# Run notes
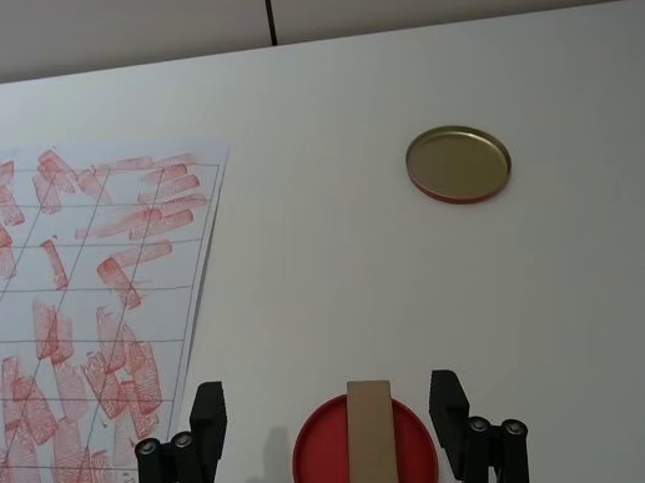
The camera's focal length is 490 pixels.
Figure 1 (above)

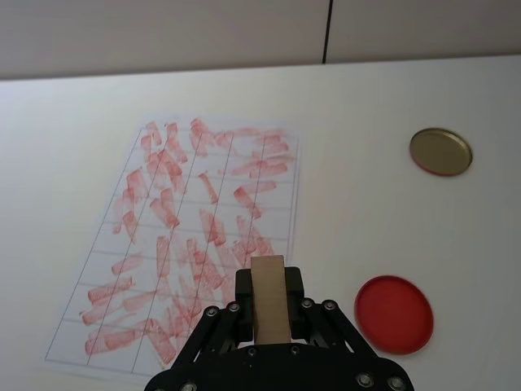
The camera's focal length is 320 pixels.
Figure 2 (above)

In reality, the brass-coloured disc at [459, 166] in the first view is 6.6 centimetres wide.
